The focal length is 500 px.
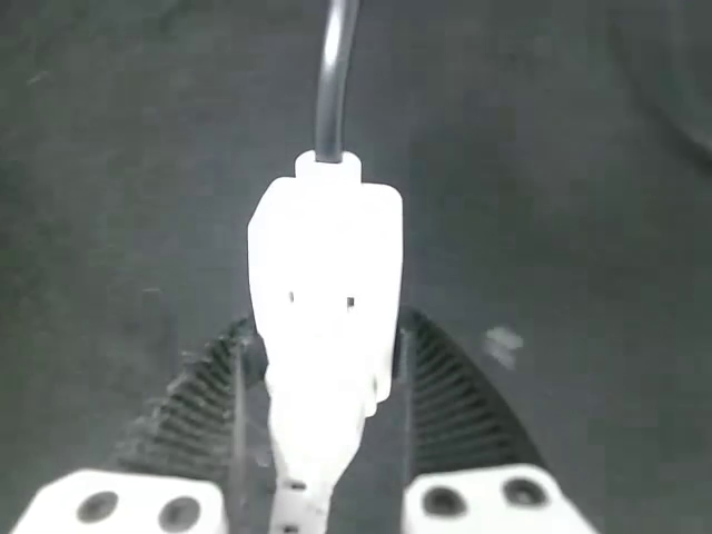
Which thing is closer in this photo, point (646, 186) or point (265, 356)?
point (265, 356)

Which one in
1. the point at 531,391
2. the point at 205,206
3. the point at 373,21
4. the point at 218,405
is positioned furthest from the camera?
the point at 531,391

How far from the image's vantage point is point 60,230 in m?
0.168

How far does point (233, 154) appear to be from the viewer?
0.518 ft

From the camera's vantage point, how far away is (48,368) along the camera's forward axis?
0.189 m

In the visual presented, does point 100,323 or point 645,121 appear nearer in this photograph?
point 645,121

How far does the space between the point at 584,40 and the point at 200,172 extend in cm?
12.1

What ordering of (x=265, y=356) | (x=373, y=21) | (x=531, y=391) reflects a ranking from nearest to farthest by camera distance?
1. (x=265, y=356)
2. (x=373, y=21)
3. (x=531, y=391)

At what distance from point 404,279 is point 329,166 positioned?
76 mm

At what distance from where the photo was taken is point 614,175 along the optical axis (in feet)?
0.529

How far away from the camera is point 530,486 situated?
0.078 meters

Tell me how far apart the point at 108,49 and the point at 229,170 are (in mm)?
47

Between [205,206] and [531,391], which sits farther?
[531,391]

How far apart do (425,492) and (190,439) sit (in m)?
0.041

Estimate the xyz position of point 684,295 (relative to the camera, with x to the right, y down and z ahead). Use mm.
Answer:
(118, 12, 179)

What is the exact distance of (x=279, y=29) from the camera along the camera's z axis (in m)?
0.144

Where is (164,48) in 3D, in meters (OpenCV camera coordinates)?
(-0.053, -0.061, 0.146)

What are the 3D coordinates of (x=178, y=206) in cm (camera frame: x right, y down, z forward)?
(-5.6, -1.7, 16.4)

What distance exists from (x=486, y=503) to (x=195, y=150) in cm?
12.8

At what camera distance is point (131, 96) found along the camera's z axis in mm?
151

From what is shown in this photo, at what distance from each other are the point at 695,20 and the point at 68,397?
24.4cm

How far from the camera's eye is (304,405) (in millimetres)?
115

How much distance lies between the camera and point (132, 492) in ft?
0.246
